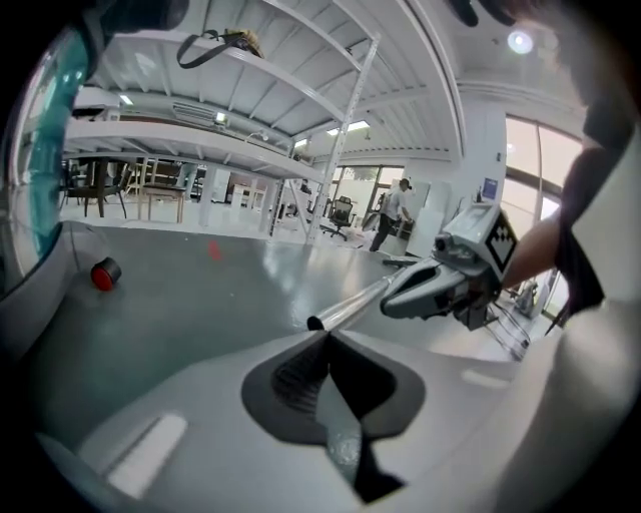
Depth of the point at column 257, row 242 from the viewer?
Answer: 55.9 centimetres
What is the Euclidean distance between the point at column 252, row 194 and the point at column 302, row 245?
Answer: 149.2 centimetres
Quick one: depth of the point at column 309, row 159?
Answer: 502.4 centimetres
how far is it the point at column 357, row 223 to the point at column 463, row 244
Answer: 465.1 centimetres
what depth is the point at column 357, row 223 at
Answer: 461.8 centimetres
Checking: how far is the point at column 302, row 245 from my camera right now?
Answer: 72.1 centimetres
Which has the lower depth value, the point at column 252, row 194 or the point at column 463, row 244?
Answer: The point at column 463, row 244
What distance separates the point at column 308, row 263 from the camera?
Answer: 52.6 centimetres
